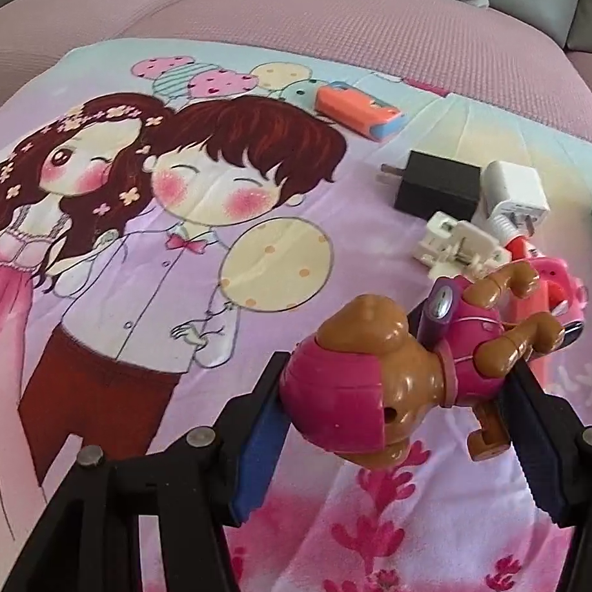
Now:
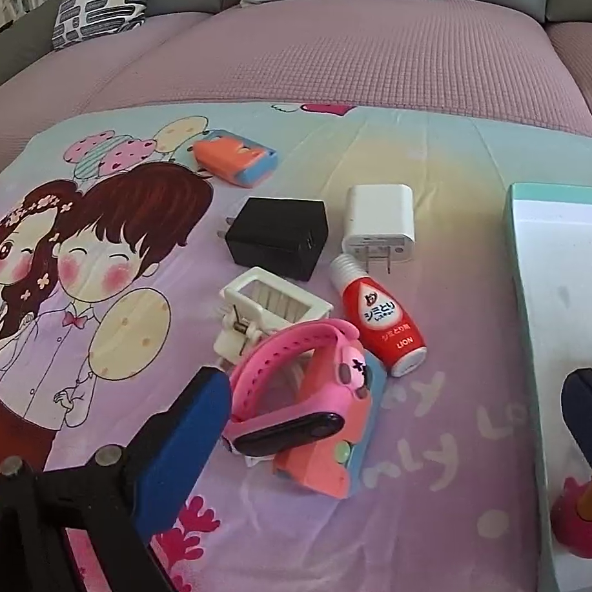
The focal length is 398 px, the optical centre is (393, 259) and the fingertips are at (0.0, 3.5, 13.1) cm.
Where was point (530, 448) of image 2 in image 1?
out of view
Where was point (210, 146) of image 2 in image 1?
[340, 94]
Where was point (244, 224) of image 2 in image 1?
[416, 172]
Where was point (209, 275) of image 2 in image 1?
[369, 215]
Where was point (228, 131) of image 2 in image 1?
[350, 85]
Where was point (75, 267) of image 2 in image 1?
[181, 185]
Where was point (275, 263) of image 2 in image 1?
[455, 211]
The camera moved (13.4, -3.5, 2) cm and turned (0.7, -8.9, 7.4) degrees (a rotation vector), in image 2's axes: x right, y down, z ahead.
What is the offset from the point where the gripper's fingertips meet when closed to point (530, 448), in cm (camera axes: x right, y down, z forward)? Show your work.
Match in image 1: out of view, so can't triangulate
Depth ≈ 16.7 cm
Right of the camera ≈ 6.5 cm
Down from the camera ≈ 9.1 cm
Offset = (right, down, depth) − fingertips = (6.5, 9.1, 16.7) − (0.0, 3.5, 13.1) = (6.5, 5.6, 3.6) cm
Would the fingertips close on that exact spot? no
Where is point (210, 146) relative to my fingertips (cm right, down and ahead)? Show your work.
Match in image 1: (340, 94)
Lens distortion: too large to triangulate
Depth ≈ 28.9 cm
Right of the camera ≈ -14.9 cm
Down from the camera ≈ -9.2 cm
Offset = (right, down, depth) − fingertips = (-14.9, -9.2, 28.9) − (0.0, 3.5, 13.1) = (-14.9, -12.7, 15.8) cm
Would the fingertips close on that exact spot? no
